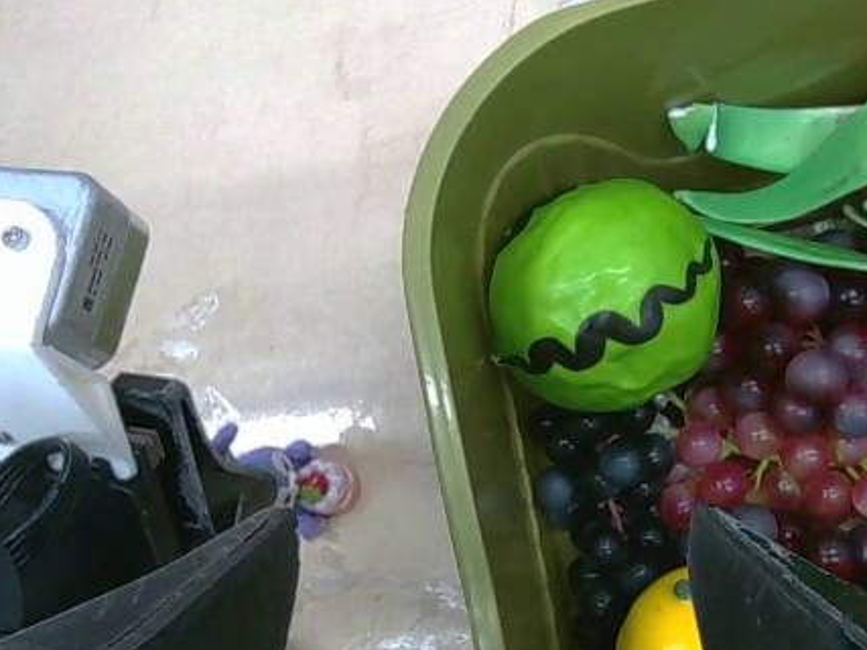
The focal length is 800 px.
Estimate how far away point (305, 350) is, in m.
0.404
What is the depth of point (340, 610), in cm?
39.3
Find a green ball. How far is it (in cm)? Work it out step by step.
Position in the image: (606, 293)
Edges: (605, 183), (605, 411)
Span in pixels = 411 − 183 = 228 px
True span ≈ 7.5 cm
Distance = focal length × true span / span in pixels = 800 × 7.5 / 228 = 26.3 cm
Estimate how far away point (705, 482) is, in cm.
31.3
